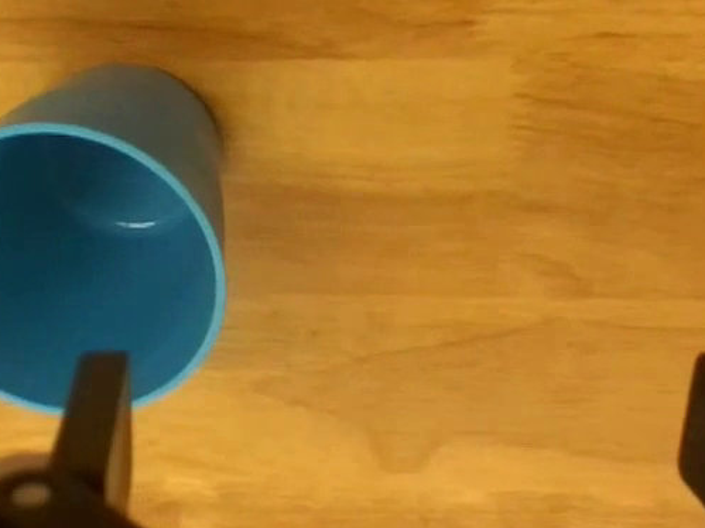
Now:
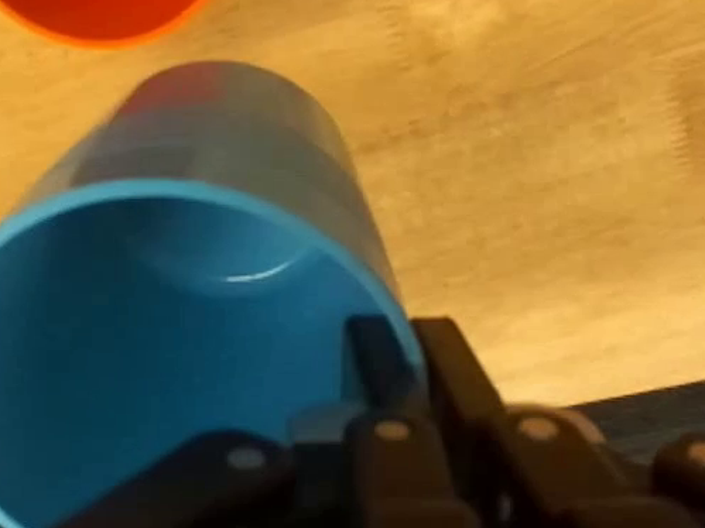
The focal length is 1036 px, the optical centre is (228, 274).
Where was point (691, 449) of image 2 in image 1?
on the gripper
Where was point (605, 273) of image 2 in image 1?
out of view
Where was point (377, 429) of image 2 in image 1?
on the gripper
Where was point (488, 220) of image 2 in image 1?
out of view
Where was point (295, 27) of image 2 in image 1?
out of view
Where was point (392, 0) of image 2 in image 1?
out of view
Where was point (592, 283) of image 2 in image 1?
out of view
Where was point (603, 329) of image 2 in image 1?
out of view
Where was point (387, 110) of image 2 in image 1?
out of view
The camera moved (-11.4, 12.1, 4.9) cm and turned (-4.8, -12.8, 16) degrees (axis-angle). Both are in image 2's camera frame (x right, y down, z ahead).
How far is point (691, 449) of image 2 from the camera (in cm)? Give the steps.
In image 1: it moves with the camera, so can't triangulate
Depth by eye ≈ 12.2 cm
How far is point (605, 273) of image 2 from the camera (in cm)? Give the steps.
In image 1: out of view, so can't triangulate
Depth by eye ≈ 39.2 cm
